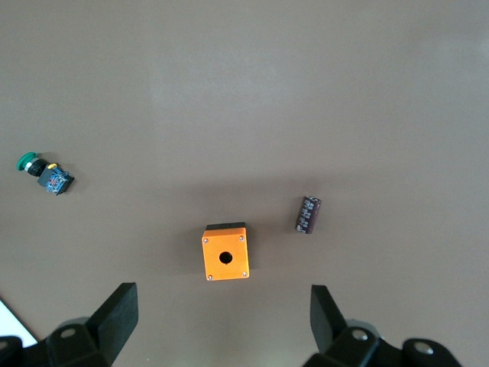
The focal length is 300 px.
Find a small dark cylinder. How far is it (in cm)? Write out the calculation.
Location: (309, 214)
Edge pixels: (302, 233), (313, 197)
Span in pixels = √((313 - 302)² + (233 - 197)²) = 38 px
Real span ≈ 6.6 cm
Depth = focal length × real span / span in pixels = 300 × 6.6 / 38 = 52.1 cm
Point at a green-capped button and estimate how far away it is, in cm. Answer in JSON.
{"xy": [43, 175], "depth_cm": 49.1}
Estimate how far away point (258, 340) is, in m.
0.591
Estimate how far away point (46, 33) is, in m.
0.474
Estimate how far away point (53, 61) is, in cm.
48.2
